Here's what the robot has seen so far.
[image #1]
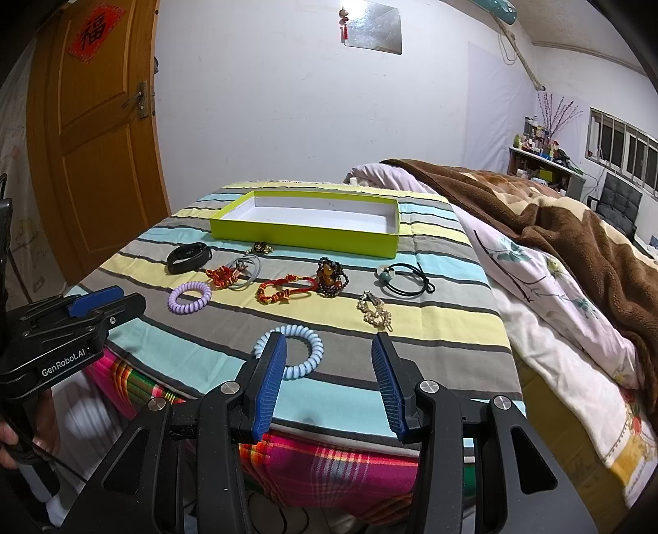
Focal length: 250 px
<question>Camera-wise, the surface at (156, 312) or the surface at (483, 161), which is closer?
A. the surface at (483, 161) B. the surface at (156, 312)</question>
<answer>B. the surface at (156, 312)</answer>
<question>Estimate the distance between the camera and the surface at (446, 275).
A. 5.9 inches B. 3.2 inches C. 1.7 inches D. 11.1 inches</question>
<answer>D. 11.1 inches</answer>
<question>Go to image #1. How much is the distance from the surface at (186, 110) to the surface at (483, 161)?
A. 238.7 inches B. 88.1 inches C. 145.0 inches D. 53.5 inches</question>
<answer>B. 88.1 inches</answer>
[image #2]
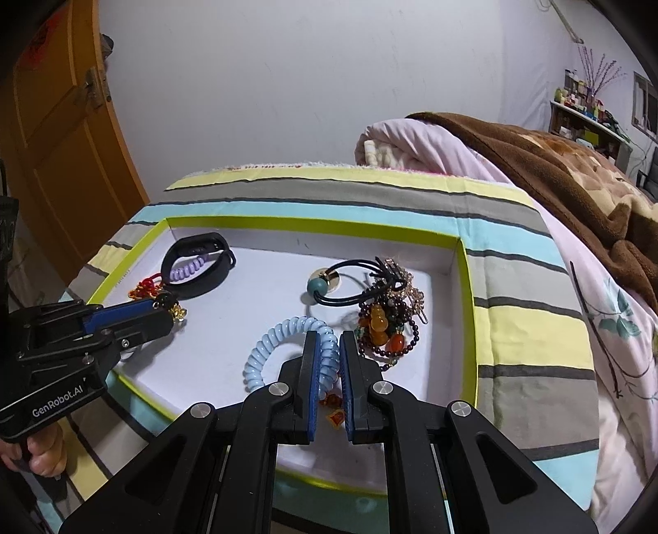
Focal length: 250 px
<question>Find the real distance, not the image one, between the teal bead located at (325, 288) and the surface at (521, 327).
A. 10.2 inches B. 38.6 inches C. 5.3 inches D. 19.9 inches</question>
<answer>C. 5.3 inches</answer>
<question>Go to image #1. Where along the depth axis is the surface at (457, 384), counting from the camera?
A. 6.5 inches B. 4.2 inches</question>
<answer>A. 6.5 inches</answer>
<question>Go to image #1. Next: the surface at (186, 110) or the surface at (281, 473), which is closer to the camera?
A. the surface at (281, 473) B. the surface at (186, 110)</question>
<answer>A. the surface at (281, 473)</answer>
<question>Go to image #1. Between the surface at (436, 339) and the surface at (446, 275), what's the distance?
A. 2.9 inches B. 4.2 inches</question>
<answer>B. 4.2 inches</answer>
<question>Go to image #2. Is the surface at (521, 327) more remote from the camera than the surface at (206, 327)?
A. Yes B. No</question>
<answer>B. No</answer>
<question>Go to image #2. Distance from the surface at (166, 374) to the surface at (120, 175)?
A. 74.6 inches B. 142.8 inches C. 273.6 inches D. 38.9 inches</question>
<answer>D. 38.9 inches</answer>
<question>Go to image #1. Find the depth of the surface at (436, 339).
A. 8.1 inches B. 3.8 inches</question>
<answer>A. 8.1 inches</answer>
